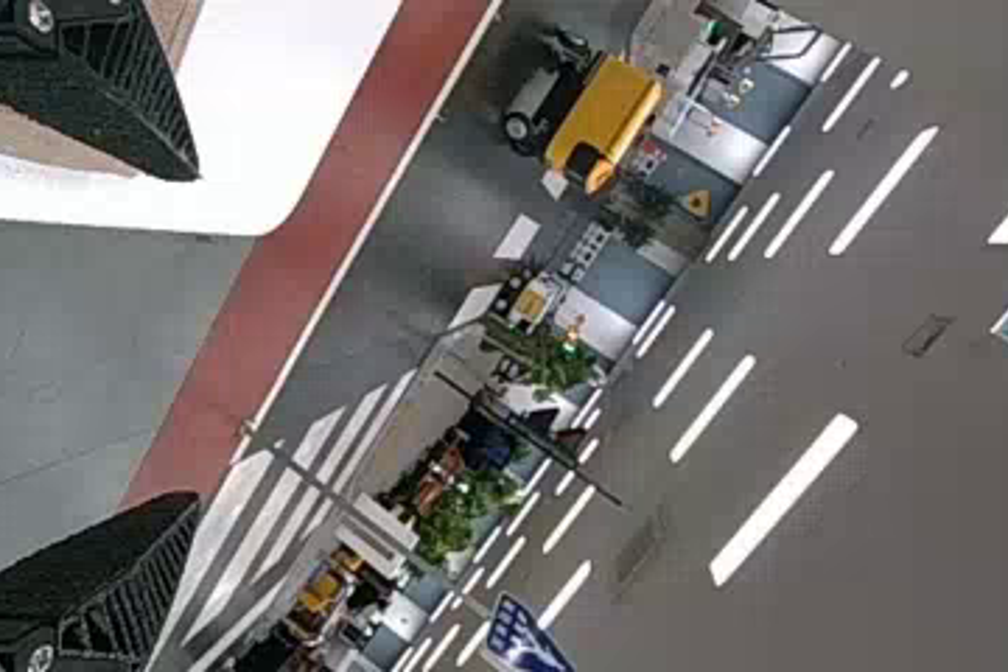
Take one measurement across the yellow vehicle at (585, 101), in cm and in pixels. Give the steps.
Real size ≈ 71.9 cm
Endpoints: (552, 168), (607, 58)
Size in pixels = √((607 − 552)² + (168 − 58)²) = 123 px
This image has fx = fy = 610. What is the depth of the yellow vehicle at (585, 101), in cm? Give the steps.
Distance from the camera = focal length × real size ÷ size in pixels = 610 × 71.9 ÷ 123 = 356.6 cm
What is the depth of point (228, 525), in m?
3.912
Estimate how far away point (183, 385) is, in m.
2.355
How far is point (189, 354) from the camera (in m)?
2.254
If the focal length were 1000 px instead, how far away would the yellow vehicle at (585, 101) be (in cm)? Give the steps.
Distance from the camera = focal length × real size ÷ size in pixels = 1000 × 71.9 ÷ 123 = 584.6 cm
